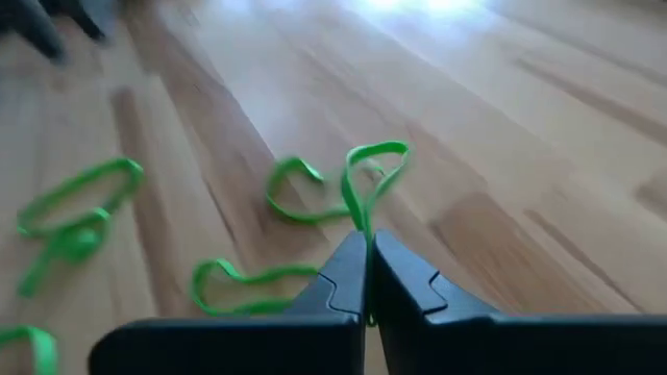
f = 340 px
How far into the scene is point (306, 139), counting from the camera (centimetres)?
21.8 cm

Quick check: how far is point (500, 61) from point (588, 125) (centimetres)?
7.7 cm

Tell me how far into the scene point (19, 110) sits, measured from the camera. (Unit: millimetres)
284 mm

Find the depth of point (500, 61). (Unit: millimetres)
240 mm

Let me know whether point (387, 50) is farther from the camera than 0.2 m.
yes

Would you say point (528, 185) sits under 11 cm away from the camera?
no

